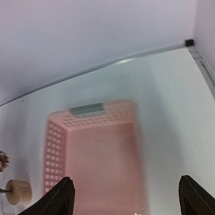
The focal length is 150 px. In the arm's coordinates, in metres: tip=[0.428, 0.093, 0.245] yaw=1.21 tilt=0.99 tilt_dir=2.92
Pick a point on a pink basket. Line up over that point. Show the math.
Pink basket: at (95, 152)
Where the gripper would land: (151, 186)
Offset right in the picture ≈ -0.129 m
Offset up in the picture ≈ 0.083 m
Picture right, in the arm's axes = (cos(yaw), sin(yaw)) = (cos(1.21), sin(1.21)) = (0.353, 0.936)
Picture up, in the arm's axes = (-sin(yaw), cos(yaw)) = (-0.936, 0.353)
Move = offset right × picture right + offset up × picture up = -0.129 × (0.353, 0.936) + 0.083 × (-0.936, 0.353) = (-0.123, -0.091) m
Target = tip + move = (0.428, 0.093) + (-0.123, -0.091) = (0.305, 0.002) m
Distance to move = √((-0.123)² + (-0.091)²) = 0.153 m
Lined up to begin with (within 0.02 m)? 0.153 ≥ 0.02, so no
